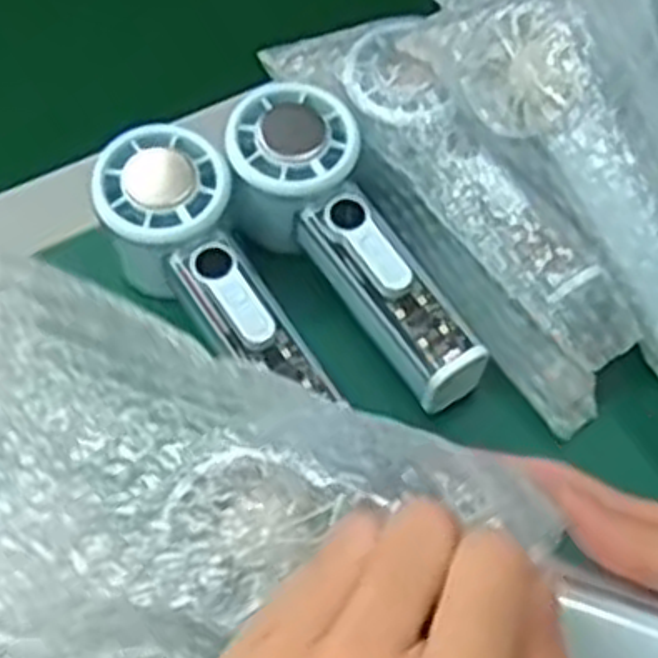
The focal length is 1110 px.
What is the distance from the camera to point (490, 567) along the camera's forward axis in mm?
249

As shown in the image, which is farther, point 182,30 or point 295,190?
point 182,30

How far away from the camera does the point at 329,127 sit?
0.489m

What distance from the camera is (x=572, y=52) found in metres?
0.446

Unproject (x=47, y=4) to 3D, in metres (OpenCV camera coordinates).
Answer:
(-0.201, -0.232, 0.821)

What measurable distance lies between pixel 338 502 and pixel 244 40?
2.087 ft

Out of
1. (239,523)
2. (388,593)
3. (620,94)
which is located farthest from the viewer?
(620,94)

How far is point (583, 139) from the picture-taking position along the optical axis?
0.446m

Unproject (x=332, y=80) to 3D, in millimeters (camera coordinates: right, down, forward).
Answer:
(2, -109, 497)

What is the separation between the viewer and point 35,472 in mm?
303

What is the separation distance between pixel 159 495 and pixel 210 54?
0.623m

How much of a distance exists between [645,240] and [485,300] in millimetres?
73

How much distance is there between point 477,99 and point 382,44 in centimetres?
5.7

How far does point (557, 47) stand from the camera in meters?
0.450

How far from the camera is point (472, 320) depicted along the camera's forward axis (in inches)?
19.26

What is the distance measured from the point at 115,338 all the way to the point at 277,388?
0.048 meters

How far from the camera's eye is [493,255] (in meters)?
0.462

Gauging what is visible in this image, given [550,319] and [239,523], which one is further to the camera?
[550,319]

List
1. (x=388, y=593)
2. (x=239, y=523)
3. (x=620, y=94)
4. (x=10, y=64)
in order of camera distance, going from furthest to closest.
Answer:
(x=10, y=64), (x=620, y=94), (x=239, y=523), (x=388, y=593)

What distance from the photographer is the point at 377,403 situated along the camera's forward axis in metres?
0.487

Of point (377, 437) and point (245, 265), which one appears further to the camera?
point (245, 265)

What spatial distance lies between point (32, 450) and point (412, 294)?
0.681ft

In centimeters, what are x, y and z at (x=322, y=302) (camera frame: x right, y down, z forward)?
(-0.3, -1.2, 50.4)
